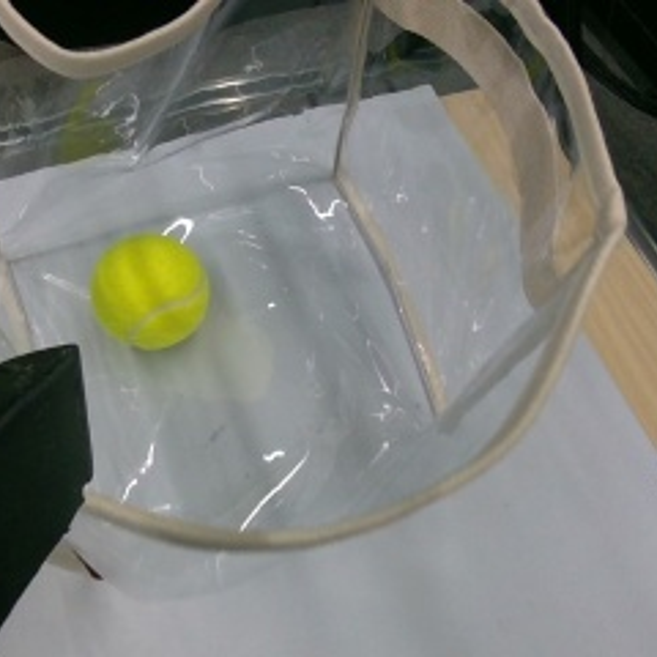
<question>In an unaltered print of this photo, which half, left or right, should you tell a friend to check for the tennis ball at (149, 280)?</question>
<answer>left</answer>
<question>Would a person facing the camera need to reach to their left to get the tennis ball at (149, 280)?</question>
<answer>no</answer>
